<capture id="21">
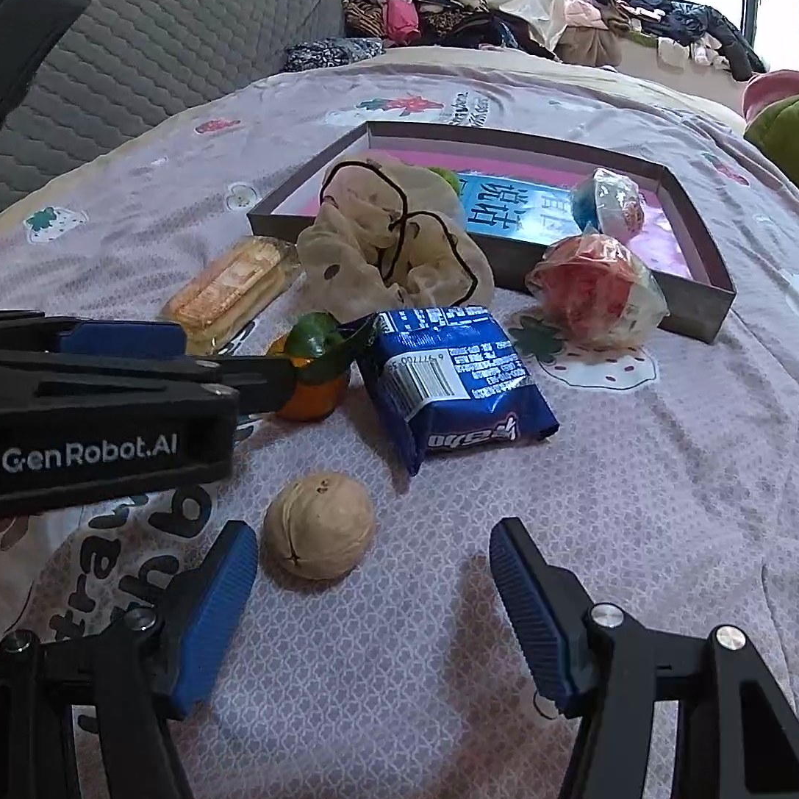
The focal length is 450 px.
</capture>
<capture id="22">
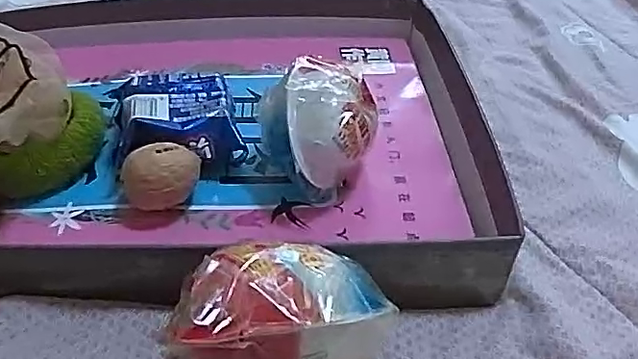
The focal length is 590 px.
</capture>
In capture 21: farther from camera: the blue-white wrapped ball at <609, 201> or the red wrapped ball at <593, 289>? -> blue-white wrapped ball
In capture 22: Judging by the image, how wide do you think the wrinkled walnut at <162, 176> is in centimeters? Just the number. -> 3.5
